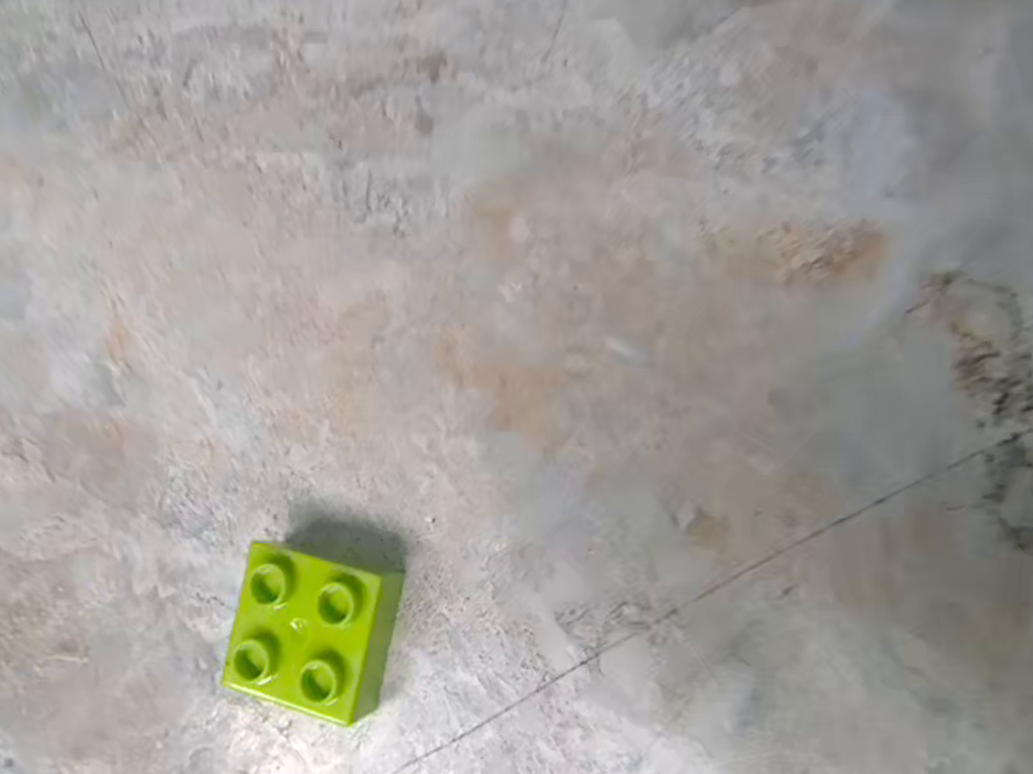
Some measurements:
Prompt: the loose lime green brick, width
[cm] Tell me briefly.
Response: Probably around 3.5 centimetres.

Prompt: I'd like the distance from the camera to the loose lime green brick. [cm] Answer in a sentence.
Response: The camera is 19.8 centimetres from the loose lime green brick.

Prompt: How far is the counter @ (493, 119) from me, looking through this camera (cm)? Tell me briefly.
Response: Somewhere near 21.1 centimetres.

